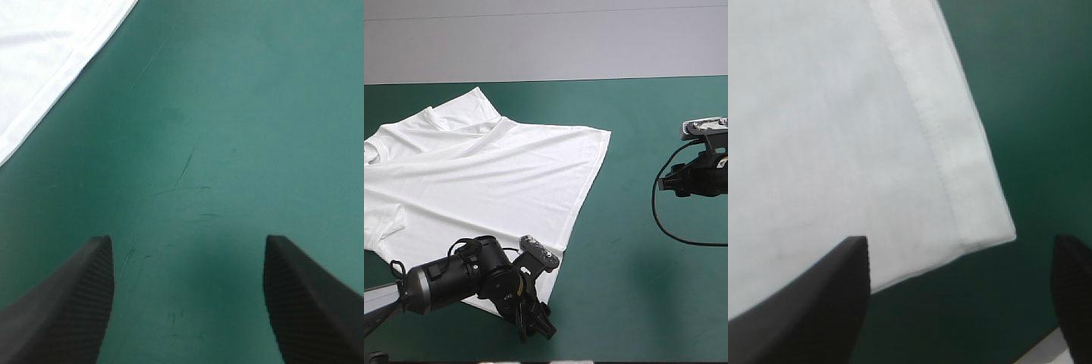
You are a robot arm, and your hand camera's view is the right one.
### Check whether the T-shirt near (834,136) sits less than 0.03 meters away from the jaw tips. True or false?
False

